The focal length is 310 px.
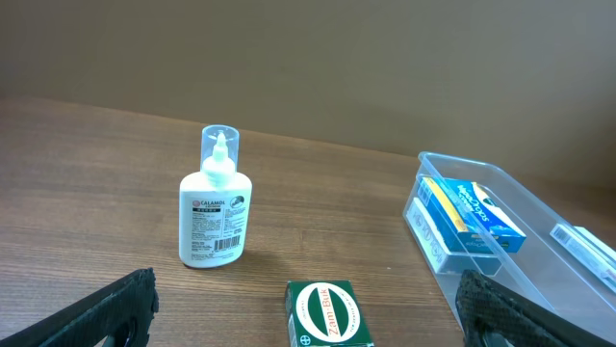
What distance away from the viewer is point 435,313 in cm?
32.3

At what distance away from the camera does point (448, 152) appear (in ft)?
2.246

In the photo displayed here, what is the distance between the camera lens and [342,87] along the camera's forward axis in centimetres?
58.8

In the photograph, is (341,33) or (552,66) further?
(552,66)

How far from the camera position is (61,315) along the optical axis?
65 millimetres

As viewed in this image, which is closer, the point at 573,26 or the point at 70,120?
the point at 70,120

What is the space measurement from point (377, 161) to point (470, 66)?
9.77 inches

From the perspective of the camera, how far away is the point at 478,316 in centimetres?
8.3

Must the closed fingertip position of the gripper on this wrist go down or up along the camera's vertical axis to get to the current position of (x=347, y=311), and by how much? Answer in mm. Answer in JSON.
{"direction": "down", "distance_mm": 85}

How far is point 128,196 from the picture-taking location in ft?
1.236

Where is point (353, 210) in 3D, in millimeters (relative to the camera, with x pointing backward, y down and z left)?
(-454, 53, -66)

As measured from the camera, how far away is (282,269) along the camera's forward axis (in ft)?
1.081

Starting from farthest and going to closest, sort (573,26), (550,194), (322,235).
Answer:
(550,194) → (573,26) → (322,235)

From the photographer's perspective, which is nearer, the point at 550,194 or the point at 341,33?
the point at 341,33

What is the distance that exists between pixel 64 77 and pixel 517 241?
72.1 centimetres

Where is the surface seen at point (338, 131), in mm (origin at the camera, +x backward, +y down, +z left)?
(-634, -86, -60)

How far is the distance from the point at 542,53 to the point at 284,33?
0.489m

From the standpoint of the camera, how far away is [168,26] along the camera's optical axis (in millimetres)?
509

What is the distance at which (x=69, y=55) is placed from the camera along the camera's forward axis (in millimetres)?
517

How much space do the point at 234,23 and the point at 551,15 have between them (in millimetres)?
561

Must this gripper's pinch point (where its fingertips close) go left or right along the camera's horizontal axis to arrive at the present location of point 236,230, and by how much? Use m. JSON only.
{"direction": "left", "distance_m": 0.068}

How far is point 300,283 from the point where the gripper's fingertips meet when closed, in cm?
19.9

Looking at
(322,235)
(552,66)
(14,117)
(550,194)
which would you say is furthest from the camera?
(550,194)

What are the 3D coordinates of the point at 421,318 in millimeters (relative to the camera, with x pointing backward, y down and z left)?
(-312, 145, -113)

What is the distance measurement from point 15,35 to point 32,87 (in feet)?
0.272

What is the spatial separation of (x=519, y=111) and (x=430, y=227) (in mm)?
433

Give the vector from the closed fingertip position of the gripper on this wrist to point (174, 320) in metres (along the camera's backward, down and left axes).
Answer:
(-0.162, 0.088, 0.110)
